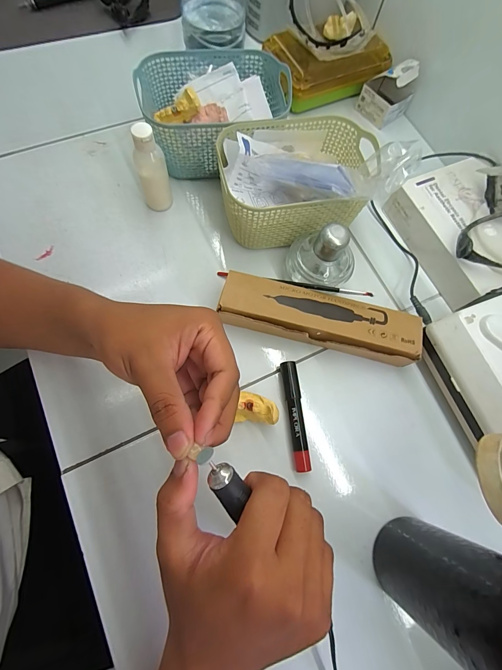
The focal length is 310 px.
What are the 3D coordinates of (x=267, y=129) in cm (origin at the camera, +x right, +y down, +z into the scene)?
(1.9, -23.1, 34.8)

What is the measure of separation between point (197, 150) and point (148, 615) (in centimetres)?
46.8

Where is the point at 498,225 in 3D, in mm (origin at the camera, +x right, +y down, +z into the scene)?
(284, -125, 354)

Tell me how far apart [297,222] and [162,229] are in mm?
171

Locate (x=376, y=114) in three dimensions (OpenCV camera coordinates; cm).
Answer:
(18.5, -32.4, 45.6)

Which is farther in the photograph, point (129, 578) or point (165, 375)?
point (129, 578)

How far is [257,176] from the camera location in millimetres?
368

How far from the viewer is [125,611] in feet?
0.86

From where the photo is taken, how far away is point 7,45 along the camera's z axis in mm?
459

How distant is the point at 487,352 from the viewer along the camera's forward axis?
0.29 m

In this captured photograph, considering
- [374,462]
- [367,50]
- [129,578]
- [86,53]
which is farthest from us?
[86,53]

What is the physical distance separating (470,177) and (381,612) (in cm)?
48.5

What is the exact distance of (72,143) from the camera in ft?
1.37

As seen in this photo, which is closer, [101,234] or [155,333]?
[155,333]

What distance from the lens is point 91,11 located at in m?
0.51

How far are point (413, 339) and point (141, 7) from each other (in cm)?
66.0

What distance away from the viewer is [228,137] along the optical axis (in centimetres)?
34.3

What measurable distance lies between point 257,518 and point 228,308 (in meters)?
0.20

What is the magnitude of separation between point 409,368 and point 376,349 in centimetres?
5.3

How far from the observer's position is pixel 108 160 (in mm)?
415

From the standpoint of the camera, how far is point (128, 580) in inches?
10.75

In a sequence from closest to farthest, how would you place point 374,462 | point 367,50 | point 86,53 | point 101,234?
point 374,462 < point 101,234 < point 367,50 < point 86,53

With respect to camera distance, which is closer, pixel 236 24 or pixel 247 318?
pixel 247 318
